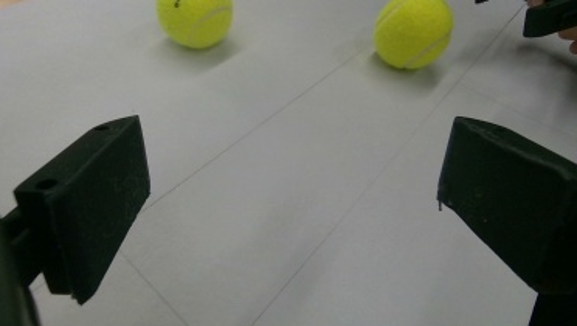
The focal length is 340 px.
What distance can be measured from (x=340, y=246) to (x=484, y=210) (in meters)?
0.12

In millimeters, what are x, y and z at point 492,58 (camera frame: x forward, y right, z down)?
(362, 214, -110)

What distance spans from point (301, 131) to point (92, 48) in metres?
0.21

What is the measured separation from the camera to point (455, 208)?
0.09 metres

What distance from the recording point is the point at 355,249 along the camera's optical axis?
0.654 feet

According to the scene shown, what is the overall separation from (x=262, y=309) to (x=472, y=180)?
125mm

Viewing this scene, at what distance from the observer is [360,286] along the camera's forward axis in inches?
7.30

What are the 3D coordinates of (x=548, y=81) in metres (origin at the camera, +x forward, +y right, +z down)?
(0.343, 0.257, -0.081)

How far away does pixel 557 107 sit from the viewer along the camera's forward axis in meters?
0.32

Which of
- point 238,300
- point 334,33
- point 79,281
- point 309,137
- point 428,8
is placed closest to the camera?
point 79,281

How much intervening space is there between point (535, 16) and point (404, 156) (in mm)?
143

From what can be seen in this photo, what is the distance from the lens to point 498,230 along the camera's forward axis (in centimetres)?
7.9

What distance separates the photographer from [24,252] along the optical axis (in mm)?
60

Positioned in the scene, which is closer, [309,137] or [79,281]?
[79,281]

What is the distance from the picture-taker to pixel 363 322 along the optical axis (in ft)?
0.57

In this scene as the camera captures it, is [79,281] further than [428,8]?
No

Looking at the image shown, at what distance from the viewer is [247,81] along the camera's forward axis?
0.29 m

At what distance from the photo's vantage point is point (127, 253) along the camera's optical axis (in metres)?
0.18

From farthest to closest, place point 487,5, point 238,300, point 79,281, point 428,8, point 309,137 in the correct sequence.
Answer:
1. point 487,5
2. point 428,8
3. point 309,137
4. point 238,300
5. point 79,281

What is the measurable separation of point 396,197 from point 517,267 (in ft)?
0.51

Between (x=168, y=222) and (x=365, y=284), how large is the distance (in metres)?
0.12

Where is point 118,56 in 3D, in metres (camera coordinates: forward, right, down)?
(0.291, -0.151, -0.095)

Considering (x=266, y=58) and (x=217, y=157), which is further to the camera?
(x=266, y=58)
